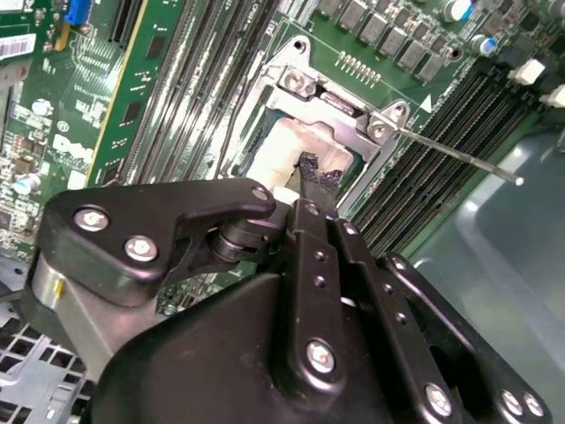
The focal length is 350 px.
- Distance between pixel (191, 142) and the motherboard near (132, 80) please
Measure in millimetres. Digits only.
= 42
- Distance between pixel (20, 96) and the cpu cover near (341, 99) please
Measure in millimetres. Digits only.
= 149
- Distance between pixel (253, 225) and pixel (67, 53) please
Measure in millimetres. Digits only.
= 121
- Distance between pixel (85, 275) and pixel (33, 32) please
Measure in millimetres. Digits only.
= 105
